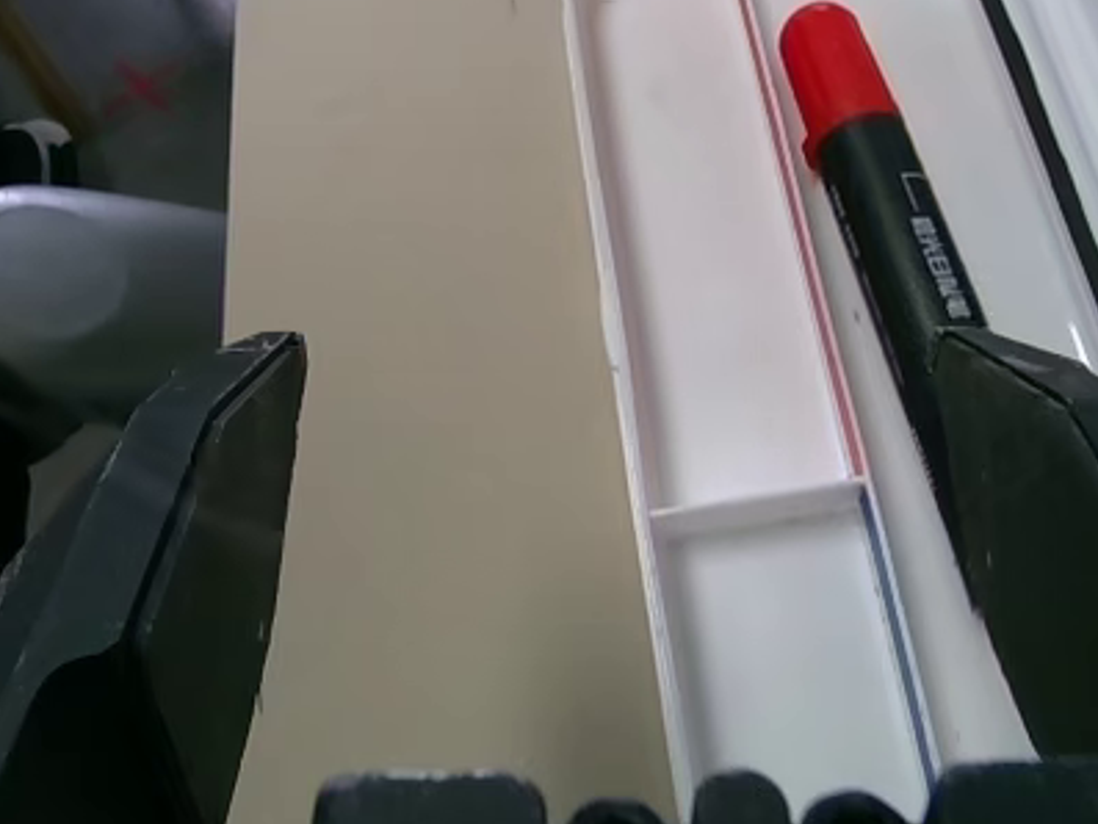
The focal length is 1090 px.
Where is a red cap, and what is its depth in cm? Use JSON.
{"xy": [831, 62], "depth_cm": 21.0}
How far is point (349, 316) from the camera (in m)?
0.224
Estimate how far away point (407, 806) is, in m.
0.062
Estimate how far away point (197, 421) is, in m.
0.097
